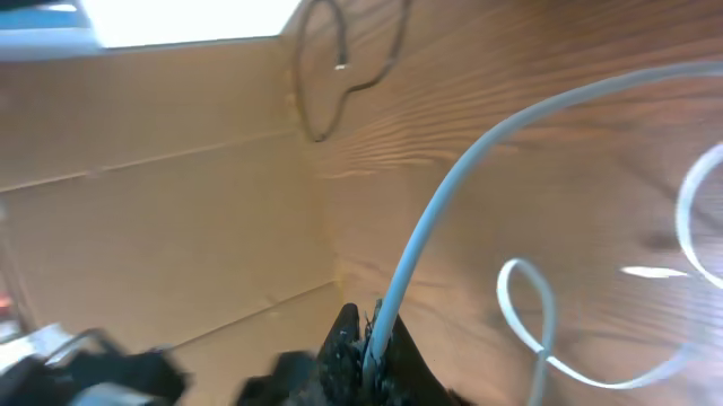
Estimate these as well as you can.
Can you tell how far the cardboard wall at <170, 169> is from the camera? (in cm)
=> 75.7 centimetres
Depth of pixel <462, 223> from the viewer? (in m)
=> 0.475 metres
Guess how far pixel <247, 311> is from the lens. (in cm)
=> 82.7 centimetres
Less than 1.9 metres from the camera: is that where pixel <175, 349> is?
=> Yes
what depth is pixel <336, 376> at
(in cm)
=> 6.4 centimetres
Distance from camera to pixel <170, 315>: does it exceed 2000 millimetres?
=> No
